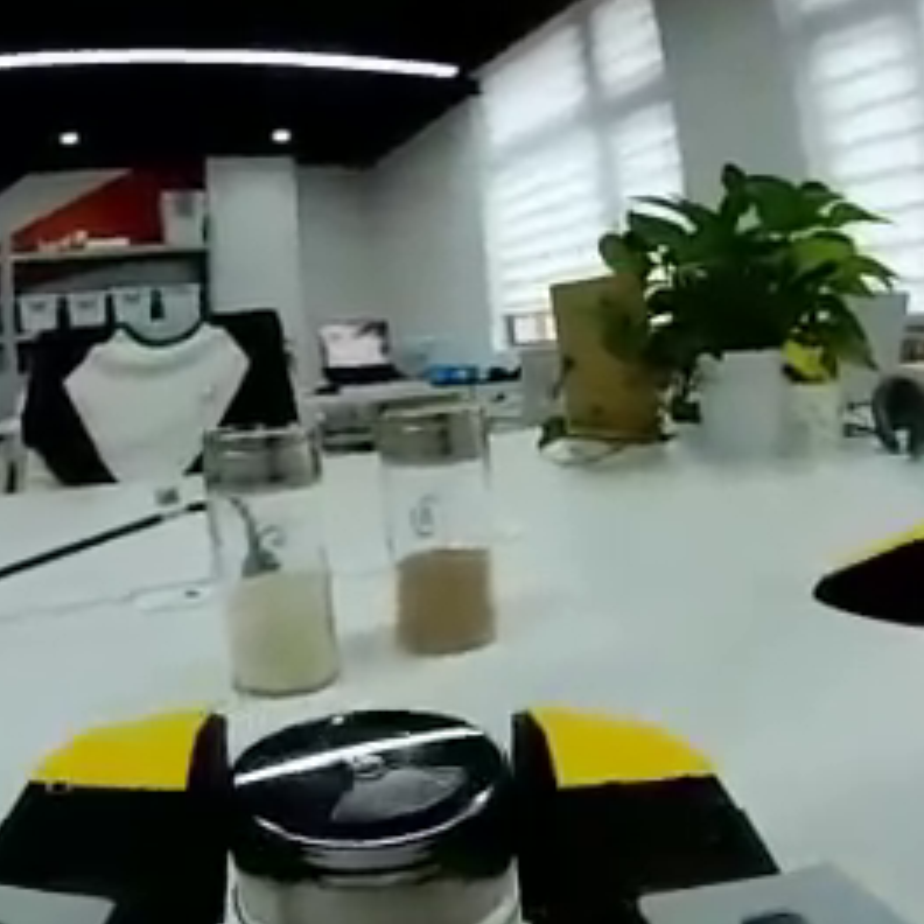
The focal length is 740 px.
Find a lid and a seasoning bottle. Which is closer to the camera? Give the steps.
Lid: pixel (379, 792), depth ~ 9.4 cm
Seasoning bottle: pixel (264, 470), depth ~ 31.1 cm
Depths: 9.4 < 31.1
Answer: lid
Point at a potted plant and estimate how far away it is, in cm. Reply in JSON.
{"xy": [747, 278], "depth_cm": 78.9}
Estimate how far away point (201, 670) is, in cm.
35.3
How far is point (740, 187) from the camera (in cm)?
84.5
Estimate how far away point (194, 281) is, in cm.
509.5
